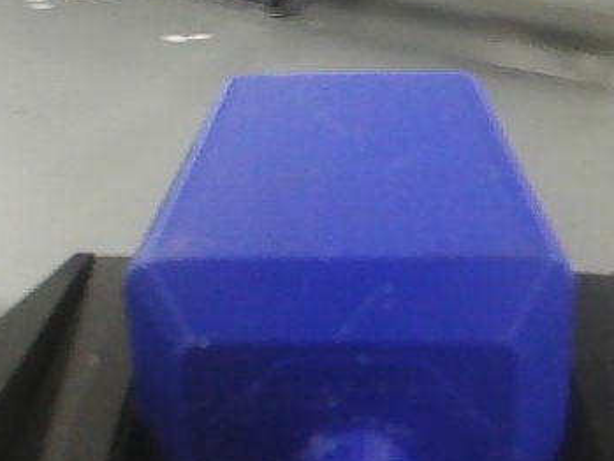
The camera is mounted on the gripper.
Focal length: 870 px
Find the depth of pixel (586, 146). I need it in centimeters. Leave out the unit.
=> 231.0
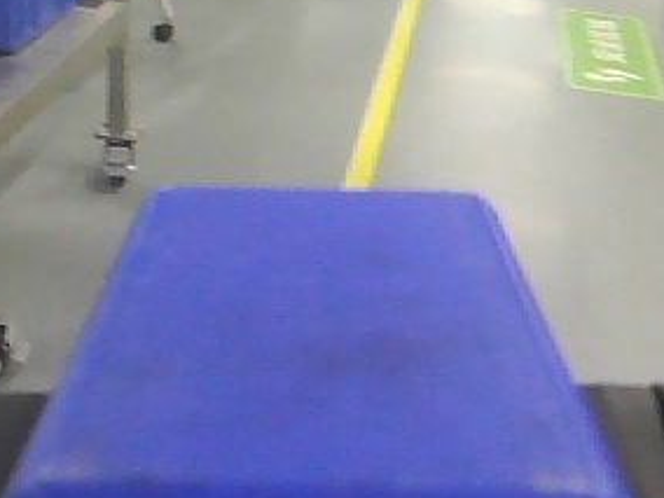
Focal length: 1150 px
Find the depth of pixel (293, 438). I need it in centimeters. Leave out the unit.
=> 8.1
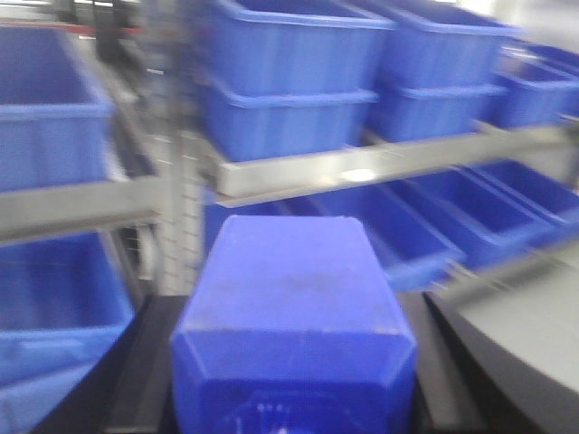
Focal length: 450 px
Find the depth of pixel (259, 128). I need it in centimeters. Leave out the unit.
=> 97.3
